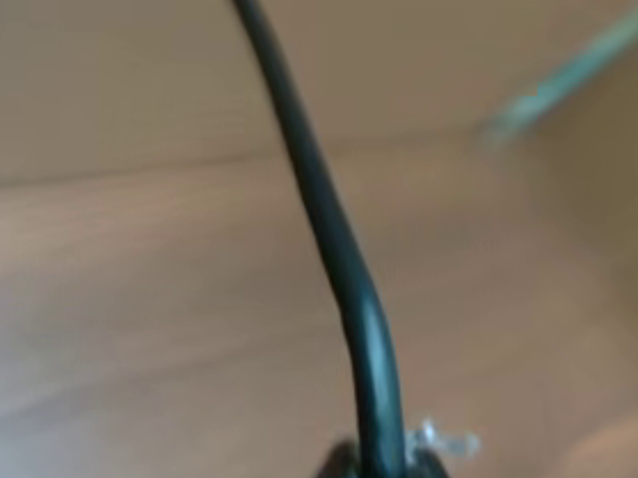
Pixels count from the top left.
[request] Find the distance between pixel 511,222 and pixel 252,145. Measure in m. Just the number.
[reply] 0.377
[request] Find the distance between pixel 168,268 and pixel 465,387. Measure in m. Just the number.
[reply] 0.311
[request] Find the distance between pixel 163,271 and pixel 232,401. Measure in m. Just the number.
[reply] 0.117
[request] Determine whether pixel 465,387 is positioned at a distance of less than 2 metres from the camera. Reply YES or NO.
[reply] YES
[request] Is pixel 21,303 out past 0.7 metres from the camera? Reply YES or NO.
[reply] NO
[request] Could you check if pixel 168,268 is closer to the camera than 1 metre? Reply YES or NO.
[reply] YES
